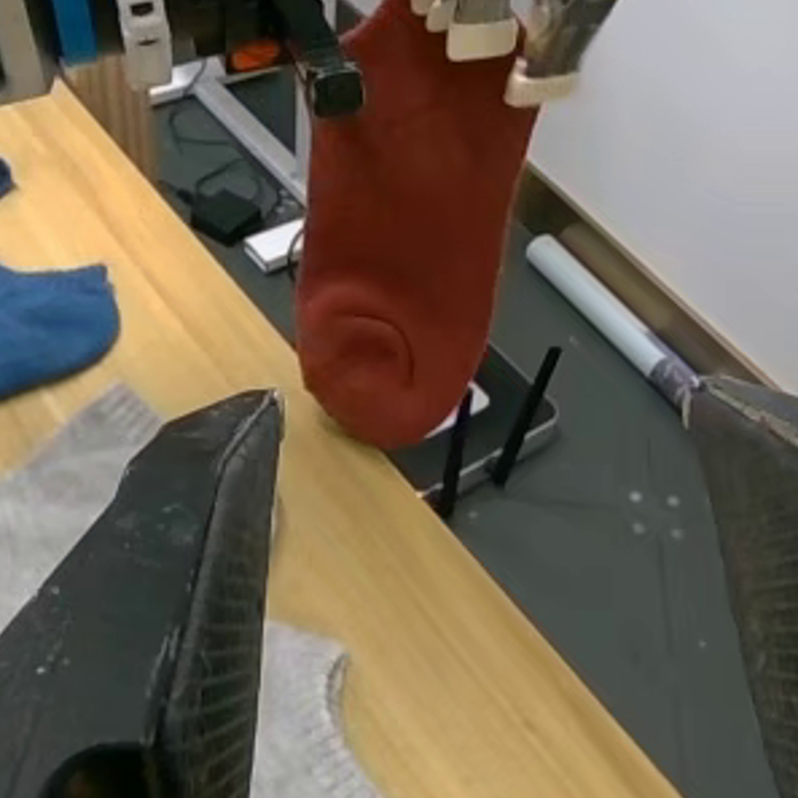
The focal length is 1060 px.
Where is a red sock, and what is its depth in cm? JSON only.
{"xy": [425, 149], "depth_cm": 37.3}
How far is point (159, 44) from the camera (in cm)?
26.3
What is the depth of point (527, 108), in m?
0.372
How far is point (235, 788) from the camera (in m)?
0.075
